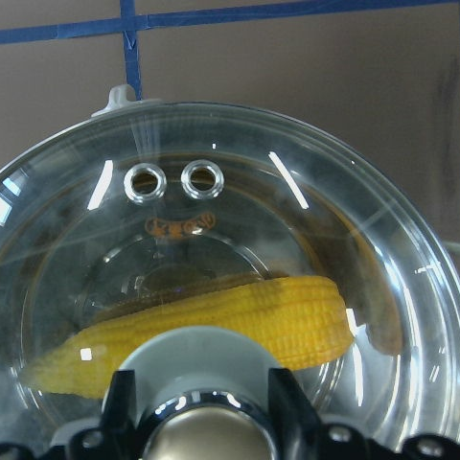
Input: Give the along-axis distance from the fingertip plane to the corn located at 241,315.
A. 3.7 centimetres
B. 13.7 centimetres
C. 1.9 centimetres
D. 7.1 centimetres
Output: D.
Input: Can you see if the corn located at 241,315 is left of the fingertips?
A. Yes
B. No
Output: B.
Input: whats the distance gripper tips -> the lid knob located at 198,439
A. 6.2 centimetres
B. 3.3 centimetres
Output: B.
